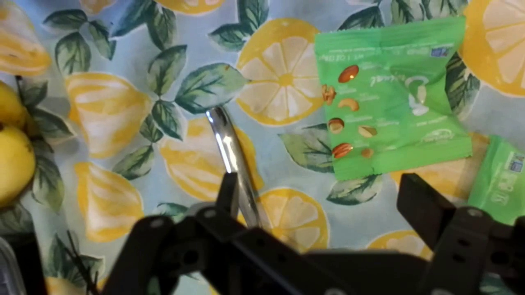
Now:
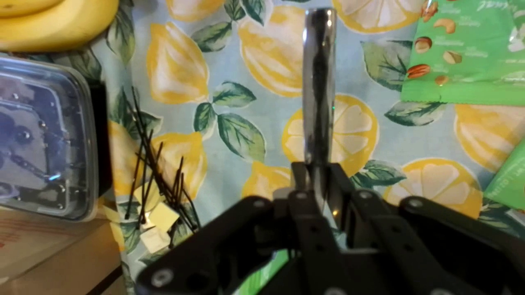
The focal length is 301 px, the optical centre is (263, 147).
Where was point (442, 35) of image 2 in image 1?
[349, 113]
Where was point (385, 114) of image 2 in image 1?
[327, 199]
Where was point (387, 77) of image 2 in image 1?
[315, 161]
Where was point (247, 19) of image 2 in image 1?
[165, 138]
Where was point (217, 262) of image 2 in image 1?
on the gripper
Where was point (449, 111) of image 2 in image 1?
[387, 180]
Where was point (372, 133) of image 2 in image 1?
[321, 221]
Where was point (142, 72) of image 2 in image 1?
[75, 213]
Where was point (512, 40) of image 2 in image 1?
[413, 105]
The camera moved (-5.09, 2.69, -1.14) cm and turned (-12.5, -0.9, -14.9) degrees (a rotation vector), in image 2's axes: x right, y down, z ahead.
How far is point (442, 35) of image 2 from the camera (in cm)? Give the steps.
Match in image 1: (349, 113)
Lens distortion: small
With the camera's turn undone = (349, 113) rotated by (12.5, 0.9, 14.9) degrees = (373, 70)
Disparity in x = 373 - 442 = -69 px
Pixels from centre = 373 - 263 = 110 px
Depth = (focal length × move right - pixels from centre × move ahead) / disparity = (301 × (-5.09) - 110 × (-1.14)) / (-69) = (-1532.09 - (-125.4)) / (-69) = -1406.69 / (-69) = 20.4 cm
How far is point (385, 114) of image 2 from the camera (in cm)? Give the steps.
Match in image 1: (327, 199)
Lens distortion: small
With the camera's turn undone = (327, 199) rotated by (12.5, 0.9, 14.9) degrees = (324, 149)
Disparity in x = 324 - 385 = -61 px
Pixels from centre = 324 - 263 = 61 px
Depth = (focal length × move right - pixels from centre × move ahead) / disparity = (301 × (-5.09) - 61 × (-1.14)) / (-61) = (-1532.09 - (-69.54)) / (-61) = -1462.55 / (-61) = 24.0 cm
